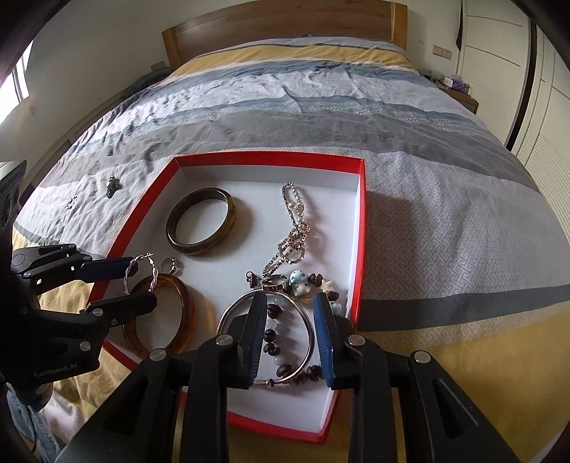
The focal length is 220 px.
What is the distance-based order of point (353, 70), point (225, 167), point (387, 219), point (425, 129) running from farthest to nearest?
1. point (353, 70)
2. point (425, 129)
3. point (225, 167)
4. point (387, 219)

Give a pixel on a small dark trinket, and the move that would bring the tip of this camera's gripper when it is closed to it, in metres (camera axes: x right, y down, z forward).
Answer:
(111,186), offset (-0.303, -0.132, 0.143)

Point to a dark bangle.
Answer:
[201,226]

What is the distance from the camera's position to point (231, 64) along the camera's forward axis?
0.868 metres

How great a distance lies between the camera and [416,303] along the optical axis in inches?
5.34

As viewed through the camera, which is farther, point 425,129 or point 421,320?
point 425,129

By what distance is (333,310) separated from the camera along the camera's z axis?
0.444ft

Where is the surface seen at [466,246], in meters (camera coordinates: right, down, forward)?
(0.161, 0.003, 0.152)

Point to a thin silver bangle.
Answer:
(310, 331)

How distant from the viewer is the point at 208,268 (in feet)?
0.572

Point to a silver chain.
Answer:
(294, 228)

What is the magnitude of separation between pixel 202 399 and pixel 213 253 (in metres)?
0.145

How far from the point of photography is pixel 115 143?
16.55 inches

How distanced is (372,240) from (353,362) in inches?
4.69

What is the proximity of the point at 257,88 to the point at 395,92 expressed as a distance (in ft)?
1.243

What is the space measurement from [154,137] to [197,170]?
0.276 m

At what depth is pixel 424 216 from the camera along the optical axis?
6.90 inches

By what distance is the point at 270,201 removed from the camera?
206mm

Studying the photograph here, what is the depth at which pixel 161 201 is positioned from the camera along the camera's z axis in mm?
207

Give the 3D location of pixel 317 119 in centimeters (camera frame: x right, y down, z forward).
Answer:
(4.5, -19.7, 31.1)

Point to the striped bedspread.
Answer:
(445,221)

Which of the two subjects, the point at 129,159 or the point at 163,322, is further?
the point at 129,159
